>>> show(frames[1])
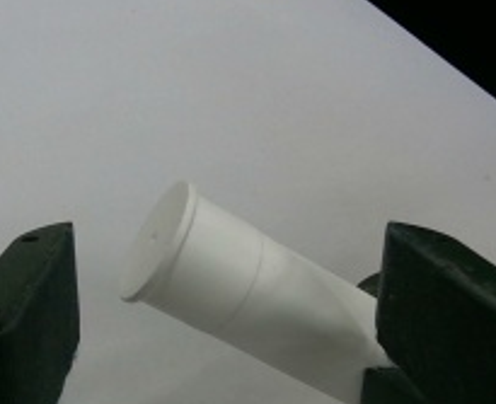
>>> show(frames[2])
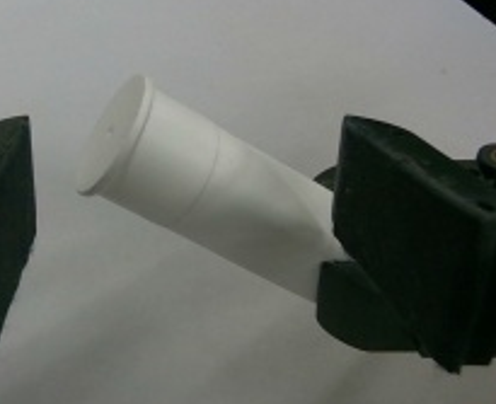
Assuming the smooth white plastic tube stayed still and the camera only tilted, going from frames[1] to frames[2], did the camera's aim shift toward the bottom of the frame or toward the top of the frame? toward the bottom of the frame
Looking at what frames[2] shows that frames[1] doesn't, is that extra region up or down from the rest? down
